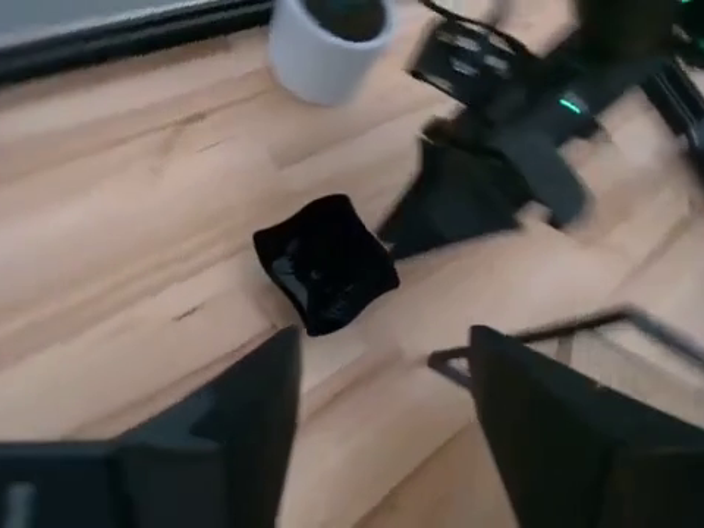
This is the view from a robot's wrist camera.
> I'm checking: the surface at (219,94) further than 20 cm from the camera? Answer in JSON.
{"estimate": true}
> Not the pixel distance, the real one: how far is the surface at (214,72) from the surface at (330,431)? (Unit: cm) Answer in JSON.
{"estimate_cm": 30.5}
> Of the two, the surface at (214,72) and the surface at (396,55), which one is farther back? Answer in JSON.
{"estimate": "surface at (396,55)"}
